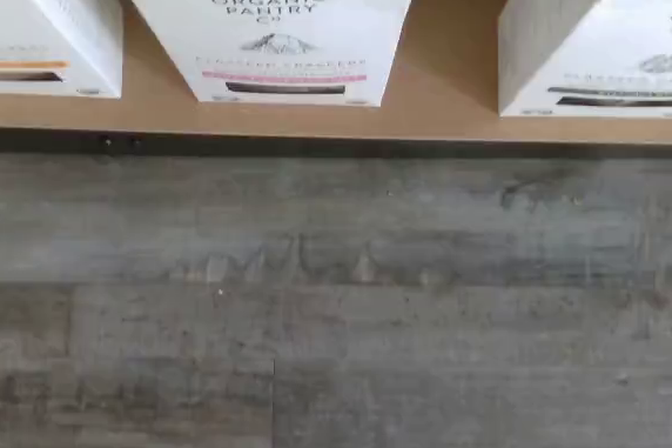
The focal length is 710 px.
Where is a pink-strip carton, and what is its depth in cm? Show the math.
Location: (284, 32)
Edges: (150, 28), (402, 28)
Apparent size = 402 - 150 = 252 px
Actual size ≈ 11.9 cm
Depth = focal length × actual size / apparent size = 710 × 11.9 / 252 = 33.5 cm
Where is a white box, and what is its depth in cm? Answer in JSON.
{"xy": [606, 39], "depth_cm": 31.8}
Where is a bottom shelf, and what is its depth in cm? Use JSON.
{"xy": [448, 68], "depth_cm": 46.2}
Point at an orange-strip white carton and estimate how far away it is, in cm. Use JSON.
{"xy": [14, 22], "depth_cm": 34.9}
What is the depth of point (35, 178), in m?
0.533
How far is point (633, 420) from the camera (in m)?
0.502
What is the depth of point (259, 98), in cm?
44.5
